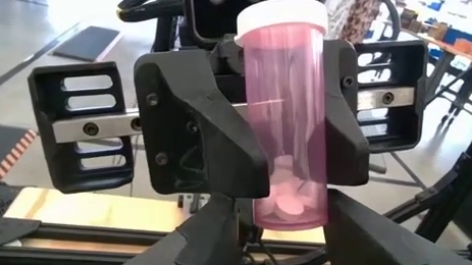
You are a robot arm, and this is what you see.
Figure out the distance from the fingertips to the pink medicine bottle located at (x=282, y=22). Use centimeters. 5.7 cm.
